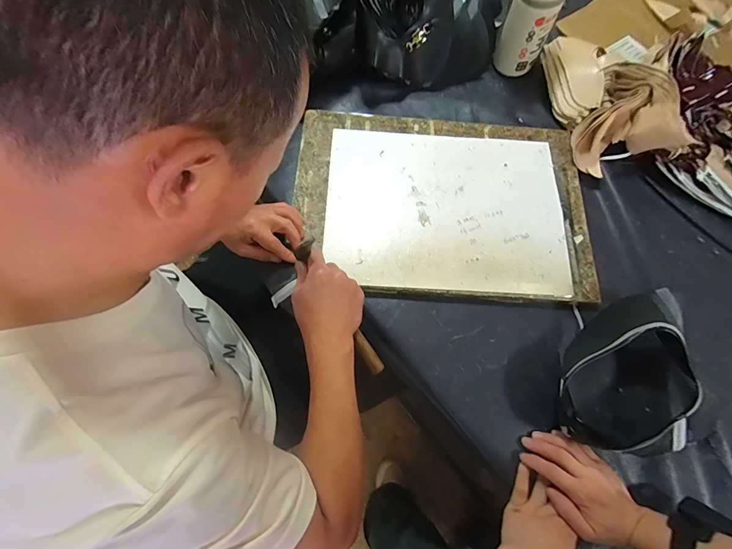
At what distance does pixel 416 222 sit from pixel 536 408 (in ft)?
1.058

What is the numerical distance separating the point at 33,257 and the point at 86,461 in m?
0.126

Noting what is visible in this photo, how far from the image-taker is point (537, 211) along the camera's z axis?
0.570m

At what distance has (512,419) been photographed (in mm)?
476

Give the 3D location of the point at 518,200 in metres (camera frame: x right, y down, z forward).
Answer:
(0.257, -0.125, 0.575)

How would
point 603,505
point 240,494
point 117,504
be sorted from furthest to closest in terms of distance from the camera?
point 603,505 → point 240,494 → point 117,504

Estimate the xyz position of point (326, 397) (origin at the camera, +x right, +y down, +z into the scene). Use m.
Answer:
(-0.042, 0.133, 0.373)

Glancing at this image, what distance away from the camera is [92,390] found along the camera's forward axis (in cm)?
22.3

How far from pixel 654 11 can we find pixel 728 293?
2.061 feet

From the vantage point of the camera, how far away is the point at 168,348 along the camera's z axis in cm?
31.3

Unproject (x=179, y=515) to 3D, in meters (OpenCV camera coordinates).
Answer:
(-0.125, 0.161, 0.230)

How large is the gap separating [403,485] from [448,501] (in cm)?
13.5

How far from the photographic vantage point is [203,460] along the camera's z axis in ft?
0.816

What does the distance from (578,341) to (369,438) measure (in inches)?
31.14

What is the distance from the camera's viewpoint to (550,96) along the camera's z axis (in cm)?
64.1

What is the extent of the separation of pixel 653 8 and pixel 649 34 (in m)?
0.049

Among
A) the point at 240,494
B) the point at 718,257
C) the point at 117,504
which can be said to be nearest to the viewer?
the point at 117,504

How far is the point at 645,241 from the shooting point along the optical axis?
564 millimetres

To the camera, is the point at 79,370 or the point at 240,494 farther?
the point at 240,494

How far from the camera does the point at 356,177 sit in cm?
57.7

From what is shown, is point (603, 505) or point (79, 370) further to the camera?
point (603, 505)

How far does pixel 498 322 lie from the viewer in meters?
0.515

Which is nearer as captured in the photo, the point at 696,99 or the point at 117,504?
the point at 117,504
